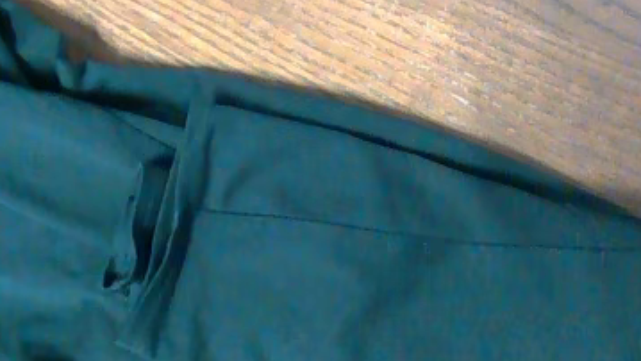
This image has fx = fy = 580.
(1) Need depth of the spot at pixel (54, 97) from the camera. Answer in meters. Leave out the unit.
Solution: 0.293
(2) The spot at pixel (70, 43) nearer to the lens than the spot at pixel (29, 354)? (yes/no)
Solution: no
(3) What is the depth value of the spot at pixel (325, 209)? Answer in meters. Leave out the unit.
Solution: 0.284
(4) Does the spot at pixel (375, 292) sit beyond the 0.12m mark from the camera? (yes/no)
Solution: yes
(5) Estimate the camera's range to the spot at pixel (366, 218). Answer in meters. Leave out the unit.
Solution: 0.282
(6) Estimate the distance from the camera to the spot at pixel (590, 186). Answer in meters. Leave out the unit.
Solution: 0.283
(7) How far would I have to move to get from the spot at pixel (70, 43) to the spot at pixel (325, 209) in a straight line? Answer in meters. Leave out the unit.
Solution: 0.178
